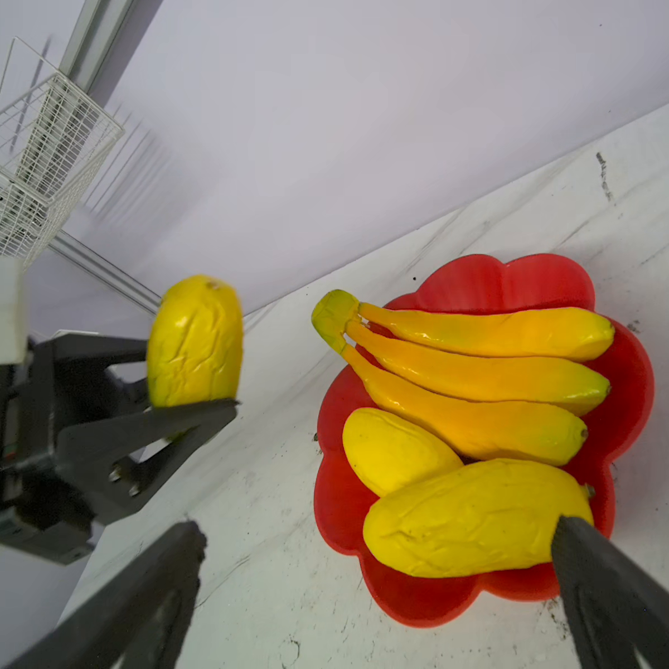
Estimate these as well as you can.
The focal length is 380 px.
the green-and-yellow mango at (194, 342) ahead of fingertips along the gripper's axis (centimetres):
10.1
the fruit bowl at (511, 277) lateral displacement relative to the gripper (centimetres; count right as positive):
11.5
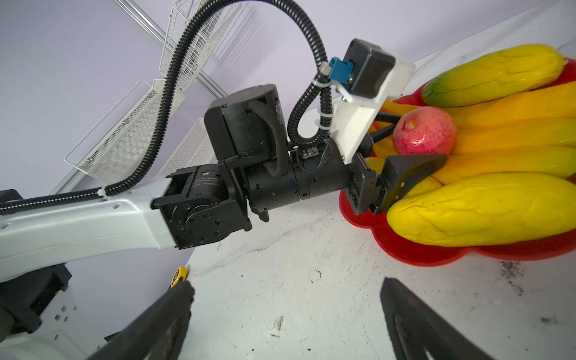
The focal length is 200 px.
the small red apple ahead of fingertips along the gripper's axis (centimetres):
14.5
the small red apple lateral displacement relative to the gripper (centimetres; use signs: + is right):
14.9
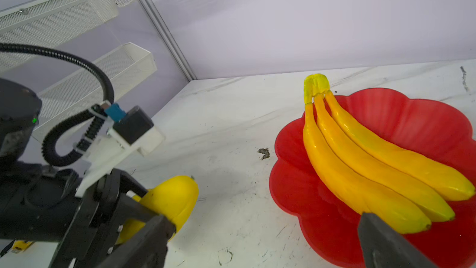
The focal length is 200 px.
the bowl at (414, 120) ahead of fingertips along the gripper's axis (centimetres):
18.9
the bowl at (414, 120) lateral displacement relative to the gripper (centimetres; positive means right):
22.3
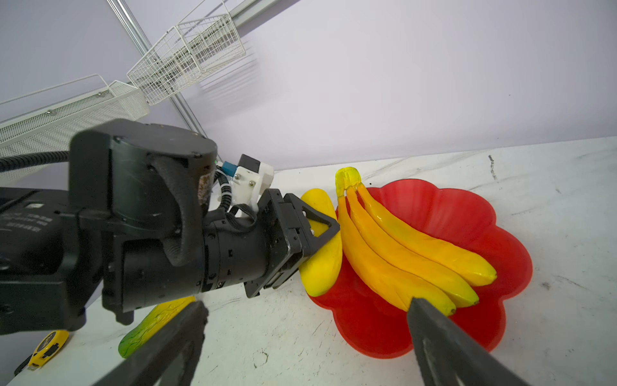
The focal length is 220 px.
the fruit bowl at (468, 214) ahead of fingertips along the gripper's axis (centimetres):
17.7
the fruit bowl at (468, 214) lateral displacement relative to the gripper (centimetres; positive means right):
22.0
